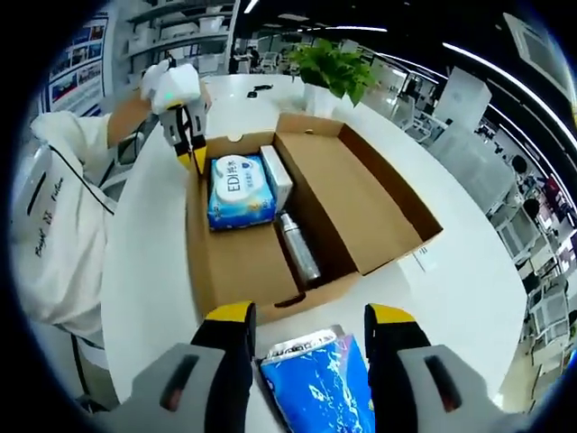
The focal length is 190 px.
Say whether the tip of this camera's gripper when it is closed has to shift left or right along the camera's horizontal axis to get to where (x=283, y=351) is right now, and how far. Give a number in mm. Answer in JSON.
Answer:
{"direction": "left", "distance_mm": 35}

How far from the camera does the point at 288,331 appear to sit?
209mm

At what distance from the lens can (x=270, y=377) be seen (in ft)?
0.40

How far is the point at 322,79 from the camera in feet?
1.81

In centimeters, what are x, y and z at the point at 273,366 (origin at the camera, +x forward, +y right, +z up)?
(13.1, -2.7, -13.0)

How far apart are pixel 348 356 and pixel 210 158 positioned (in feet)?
1.19

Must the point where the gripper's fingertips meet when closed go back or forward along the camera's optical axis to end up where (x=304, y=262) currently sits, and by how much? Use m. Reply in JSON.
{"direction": "forward", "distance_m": 0.109}

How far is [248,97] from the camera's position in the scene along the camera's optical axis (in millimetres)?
740

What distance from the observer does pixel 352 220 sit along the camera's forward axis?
22.6 centimetres

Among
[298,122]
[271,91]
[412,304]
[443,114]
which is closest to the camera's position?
[412,304]

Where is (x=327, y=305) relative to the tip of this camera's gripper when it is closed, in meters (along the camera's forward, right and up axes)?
(0.114, 0.022, -0.061)

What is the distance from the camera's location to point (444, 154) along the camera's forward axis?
28.78 inches

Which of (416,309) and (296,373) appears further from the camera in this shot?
(416,309)

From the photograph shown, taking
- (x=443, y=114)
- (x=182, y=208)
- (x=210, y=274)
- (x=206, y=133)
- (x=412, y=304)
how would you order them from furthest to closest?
(x=443, y=114) > (x=206, y=133) > (x=182, y=208) > (x=412, y=304) > (x=210, y=274)

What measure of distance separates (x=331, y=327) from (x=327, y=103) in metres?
0.75

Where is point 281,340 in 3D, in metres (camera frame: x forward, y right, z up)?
(0.200, -0.027, -0.148)

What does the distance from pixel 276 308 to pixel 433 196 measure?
568mm

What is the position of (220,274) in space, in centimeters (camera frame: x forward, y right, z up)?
(23.4, -11.3, -7.4)

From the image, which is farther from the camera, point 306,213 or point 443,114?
point 443,114

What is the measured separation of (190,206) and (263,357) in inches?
8.01

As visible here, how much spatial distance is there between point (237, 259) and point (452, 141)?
1.05 metres

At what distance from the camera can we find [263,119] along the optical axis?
1.897 feet

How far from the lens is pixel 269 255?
26.9 centimetres

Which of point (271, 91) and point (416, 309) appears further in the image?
point (271, 91)

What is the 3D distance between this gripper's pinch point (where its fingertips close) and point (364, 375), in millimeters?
109

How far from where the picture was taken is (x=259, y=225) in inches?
11.75

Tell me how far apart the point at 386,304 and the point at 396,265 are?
0.260 ft
